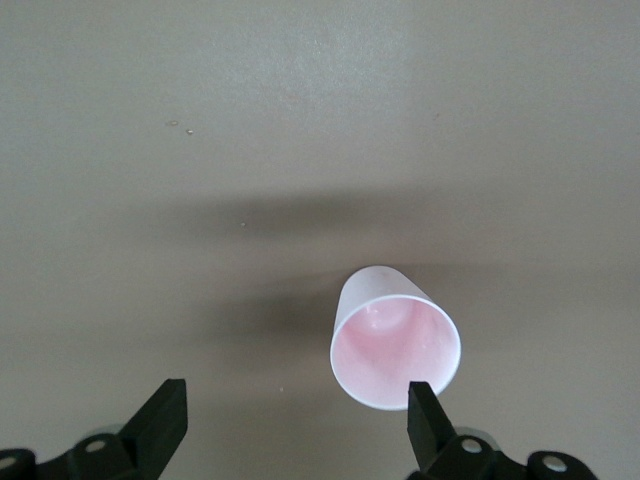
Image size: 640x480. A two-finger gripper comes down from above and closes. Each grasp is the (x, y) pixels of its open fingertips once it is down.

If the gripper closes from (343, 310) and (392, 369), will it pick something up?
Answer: No

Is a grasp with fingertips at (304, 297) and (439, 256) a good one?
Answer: No

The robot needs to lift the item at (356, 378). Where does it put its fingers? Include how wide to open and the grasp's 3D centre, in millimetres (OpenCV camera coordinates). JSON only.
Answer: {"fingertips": [[321, 323], [430, 280]], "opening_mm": 90, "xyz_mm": [40, 45, 299]}

